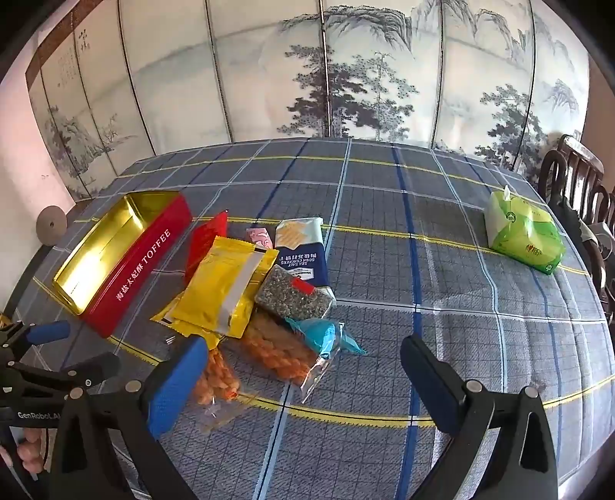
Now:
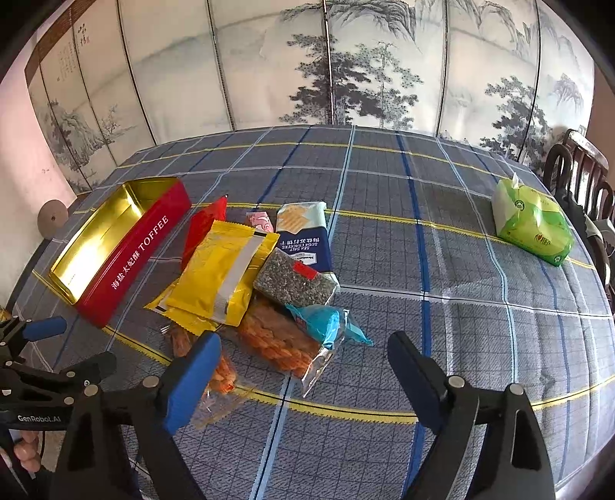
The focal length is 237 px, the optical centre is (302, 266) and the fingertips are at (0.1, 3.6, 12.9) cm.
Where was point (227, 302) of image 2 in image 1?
[230, 315]
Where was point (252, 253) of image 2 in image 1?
[253, 269]
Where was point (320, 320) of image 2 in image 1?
[318, 332]
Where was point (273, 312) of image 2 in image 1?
[273, 324]
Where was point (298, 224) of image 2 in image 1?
[296, 239]
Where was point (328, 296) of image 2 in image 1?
[325, 310]
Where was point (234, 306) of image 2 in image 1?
[237, 319]
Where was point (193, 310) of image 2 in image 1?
[198, 322]
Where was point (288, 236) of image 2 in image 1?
[286, 252]
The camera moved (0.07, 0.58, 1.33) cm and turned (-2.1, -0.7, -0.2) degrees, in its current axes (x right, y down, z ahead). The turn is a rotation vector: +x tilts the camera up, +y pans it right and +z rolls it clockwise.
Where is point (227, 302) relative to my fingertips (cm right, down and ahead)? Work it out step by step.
Match in image 1: (230, 315)
Lens distortion: small
With the camera's turn undone = (230, 315) rotated by (2.1, 0.7, 0.2) degrees = (233, 306)
Shift in x = 233 - 227 = 6 px, too small to triangulate
Estimated depth ≈ 17.5 cm
Right of the camera ≈ -5.8 cm
Down from the camera ≈ 2.8 cm
From the fingertips = (right, down, depth) - fingertips = (-5.8, 2.8, 17.5) - (0.1, 3.6, 12.9) = (-5.9, -0.8, 4.6) cm
Between the fingers? no
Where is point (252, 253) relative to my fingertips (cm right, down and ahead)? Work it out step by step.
Match in image 1: (253, 269)
Lens distortion: small
With the camera's turn undone = (253, 269) rotated by (2.1, 0.7, 0.2) degrees = (256, 260)
Shift in y = 260 - 253 = 7 px, too small to triangulate
Estimated depth ≈ 20.3 cm
Right of the camera = (x - centre x) × depth / focal length = (252 - 302) × 20.3 / 237 = -4.3 cm
Down from the camera = (y - centre y) × depth / focal length = (253 - 266) × 20.3 / 237 = -1.1 cm
From the fingertips = (right, down, depth) - fingertips = (-4.3, -1.1, 20.3) - (0.1, 3.6, 12.9) = (-4.4, -4.7, 7.4) cm
Between the fingers? no
